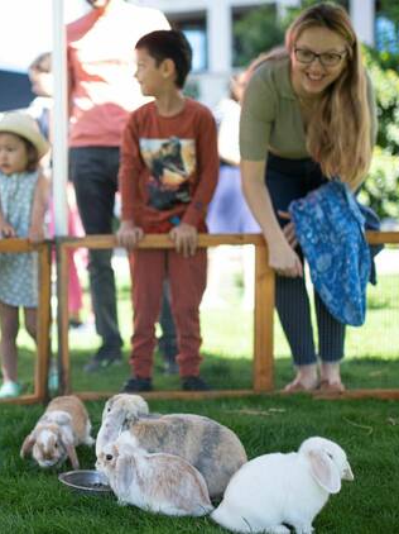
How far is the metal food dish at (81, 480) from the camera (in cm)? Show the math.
Edge pixels: (57, 478), (107, 483)
Real size ~ 13.8 cm
Size in pixels = sqrt((107 - 57)**2 + (483 - 478)**2) = 50 px
Focal length ~ 900 px
Distance from the camera = focal length * real size / size in pixels = 900 * 13.8 / 50 = 248.4 cm
